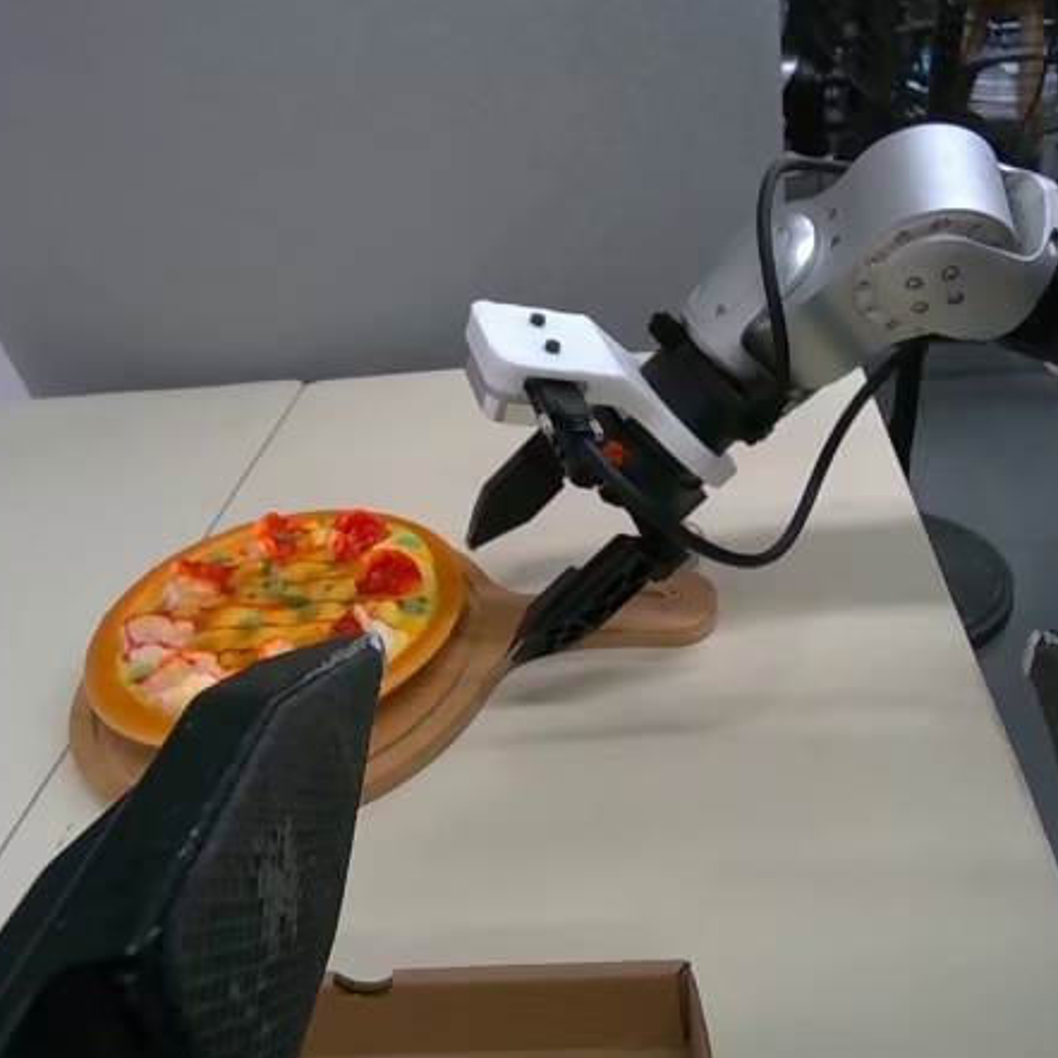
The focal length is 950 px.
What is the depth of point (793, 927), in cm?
30.6
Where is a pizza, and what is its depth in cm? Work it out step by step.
Location: (274, 585)
Edges: (92, 647), (458, 570)
Apparent size = sqrt((458 - 92)^2 + (647 - 570)^2) = 374 px
Real size ≈ 16.2 cm
Depth = focal length * real size / apparent size = 950 * 16.2 / 374 = 41.1 cm
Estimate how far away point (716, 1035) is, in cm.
27.7
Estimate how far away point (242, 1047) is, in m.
0.066
